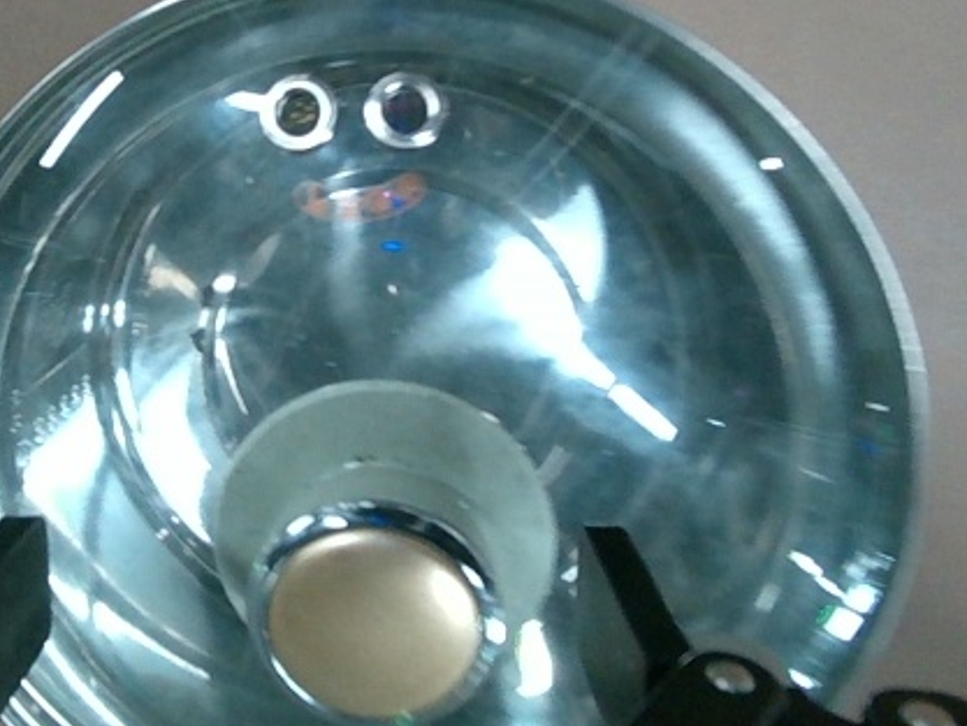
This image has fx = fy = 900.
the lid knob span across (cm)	3.6
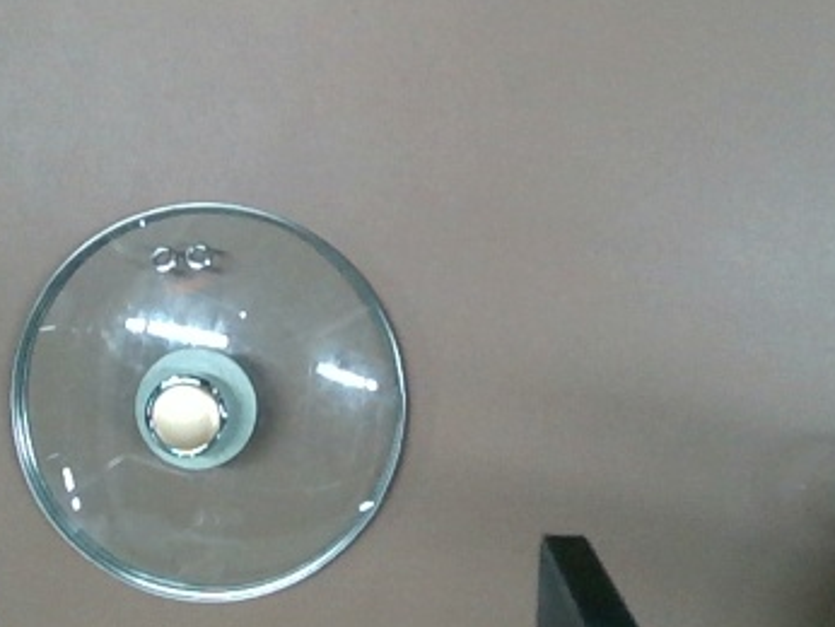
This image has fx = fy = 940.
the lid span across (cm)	24.3
